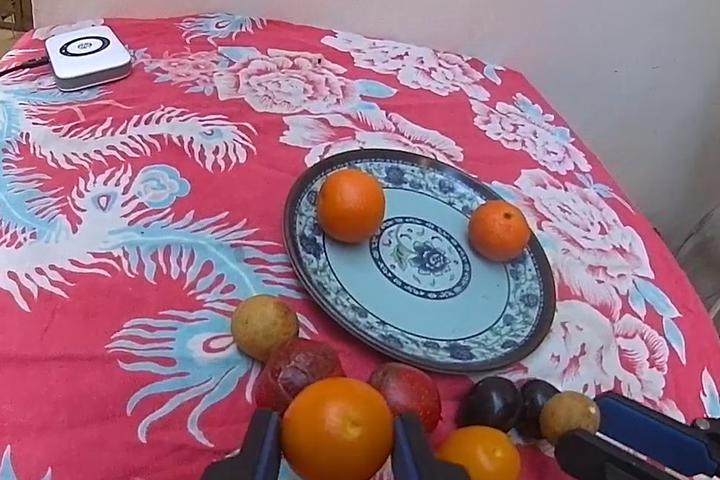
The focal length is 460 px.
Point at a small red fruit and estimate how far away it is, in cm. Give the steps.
Position in the image: (407, 387)
Edges: (373, 372), (440, 411)
Apparent size = √((440 − 373)² + (411 − 372)²) = 78 px
True size ≈ 2.9 cm
Depth = focal length × true size ÷ apparent size = 460 × 2.9 ÷ 78 = 17.1 cm
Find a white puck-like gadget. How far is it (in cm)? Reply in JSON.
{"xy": [87, 56], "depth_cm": 27.4}
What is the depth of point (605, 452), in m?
0.128
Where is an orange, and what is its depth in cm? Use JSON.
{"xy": [336, 431], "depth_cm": 11.2}
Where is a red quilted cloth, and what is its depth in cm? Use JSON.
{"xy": [45, 367], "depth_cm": 15.7}
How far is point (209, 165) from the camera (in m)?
0.248
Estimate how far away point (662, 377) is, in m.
0.230
